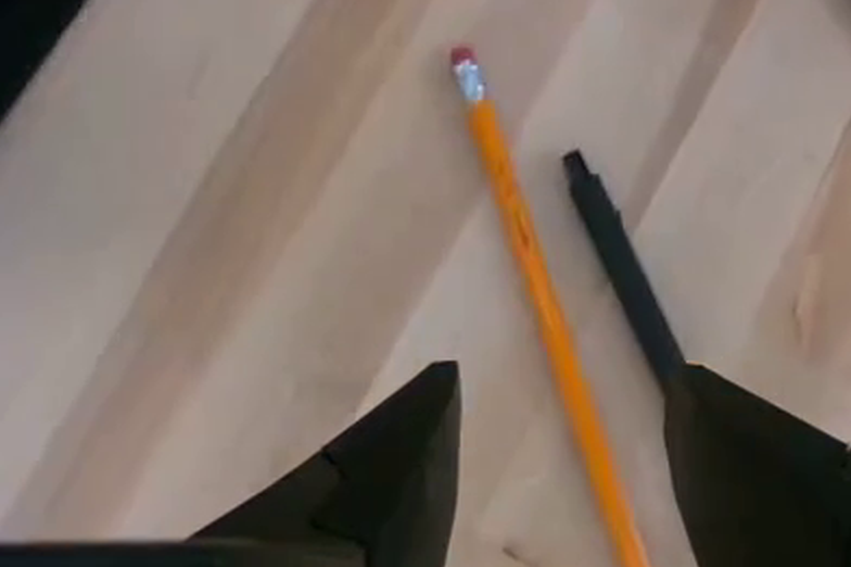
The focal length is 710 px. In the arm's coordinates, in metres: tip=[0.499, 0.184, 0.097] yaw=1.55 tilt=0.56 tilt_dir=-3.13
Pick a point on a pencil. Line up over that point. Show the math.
Pencil: at (578, 400)
Where the gripper would land: (552, 405)
Gap right in the image ≈ 0.008 m
Gap up in the image ≈ 0.001 m
Image right, in the arm's axes = (cos(yaw), sin(yaw)) = (cos(1.55), sin(1.55)) = (0.021, 1.000)
Image up, in the arm's axes = (-sin(yaw), cos(yaw)) = (-1.000, 0.021)
Move = gap right · image right + gap up · image up = 0.008 · (0.021, 1.000) + 0.001 · (-1.000, 0.021) = (-0.001, 0.008) m
New position = tip + move = (0.499, 0.184) + (-0.001, 0.008) = (0.498, 0.192) m
Distance to move = √((-0.001)² + 0.008²) = 0.008 m
Lined up already (within 0.02 m)? 0.008 < 0.02, so yes
